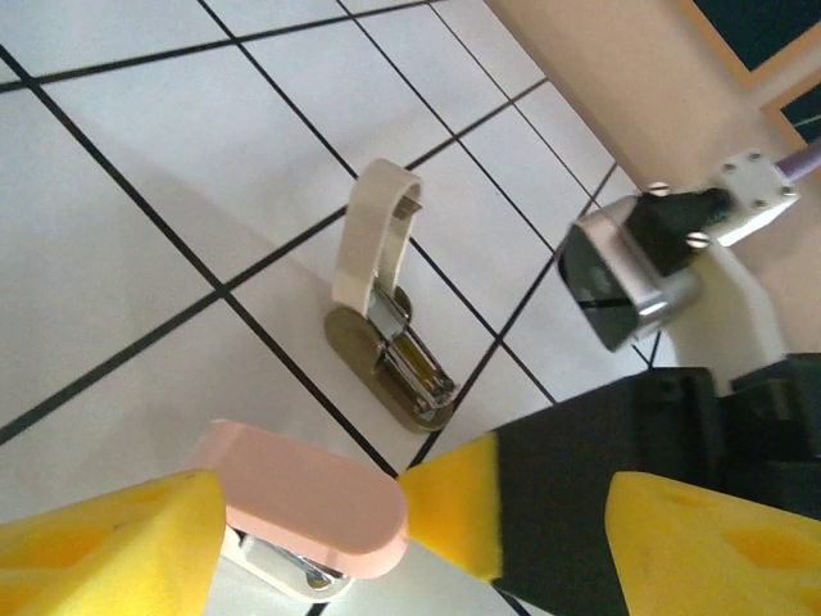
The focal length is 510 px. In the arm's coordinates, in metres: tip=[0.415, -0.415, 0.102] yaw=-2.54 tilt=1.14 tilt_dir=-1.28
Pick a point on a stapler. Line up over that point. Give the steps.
Stapler: at (314, 519)
Spot straight below the gripper: (299, 537)
Error right in the image ≈ 0.004 m
Error up in the image ≈ 0.004 m
Image right, in the arm's axes = (cos(yaw), sin(yaw)) = (cos(-2.54), sin(-2.54)) = (-0.824, -0.566)
Image up, in the arm's axes = (-sin(yaw), cos(yaw)) = (0.566, -0.824)
Move = error right × image right + error up × image up = 0.004 × (-0.824, -0.566) + 0.004 × (0.566, -0.824) = (-0.001, -0.006) m
Target = tip + move = (0.415, -0.415) + (-0.001, -0.006) = (0.414, -0.421) m
Length of the move = √((-0.001)² + (-0.006)²) = 0.006 m
Lined up before the move (within 0.02 m)? 0.006 < 0.02, so yes
